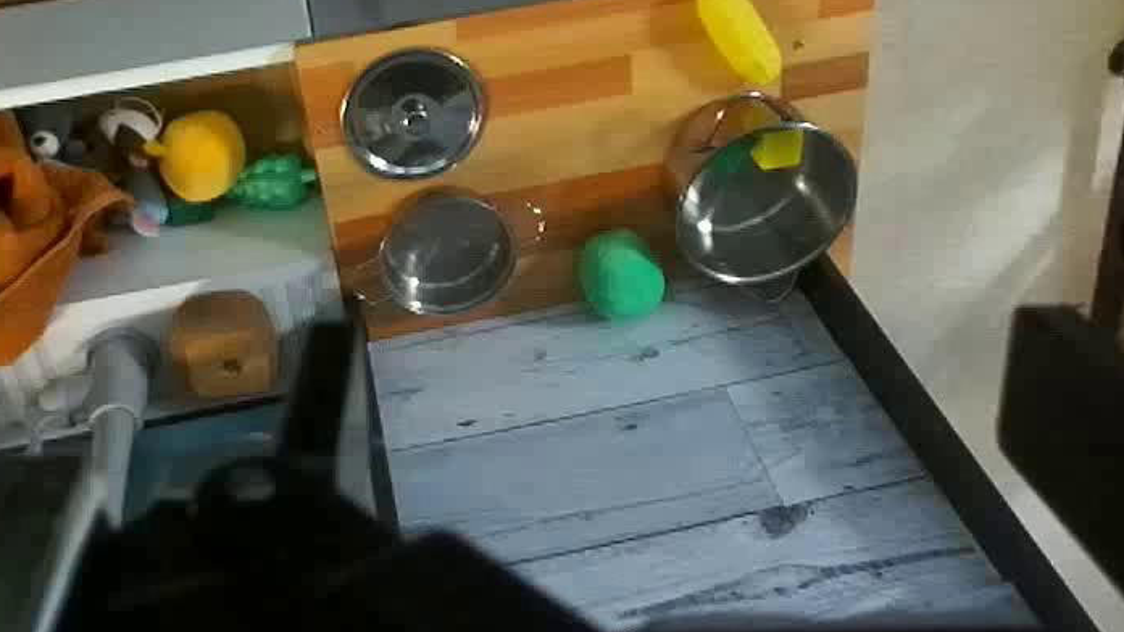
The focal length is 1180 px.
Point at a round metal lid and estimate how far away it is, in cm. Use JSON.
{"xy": [412, 113], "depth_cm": 78.2}
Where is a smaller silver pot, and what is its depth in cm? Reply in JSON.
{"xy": [763, 218], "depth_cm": 82.4}
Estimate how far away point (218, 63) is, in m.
0.791
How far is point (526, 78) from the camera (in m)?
0.786
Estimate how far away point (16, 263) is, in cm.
80.6
